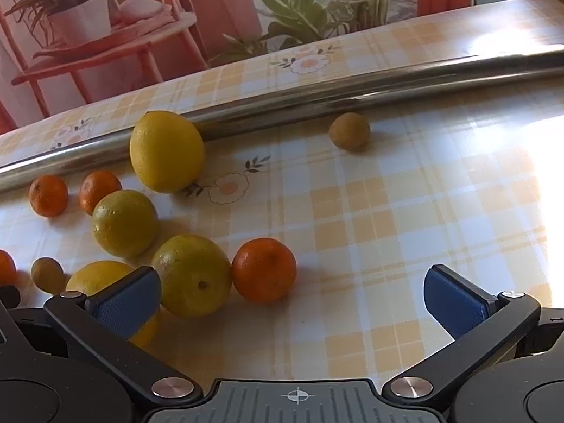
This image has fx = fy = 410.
Between the small brown fruit and the mandarin, what's closest to the camera?
mandarin

I'm curious how wide the mandarin is. (in mm) Leave out the unit.
35

Depth reading at the greenish lemon? (in mm) Leave out the unit.
201

Width of the small brown fruit please. (in mm) Leave out the unit.
29

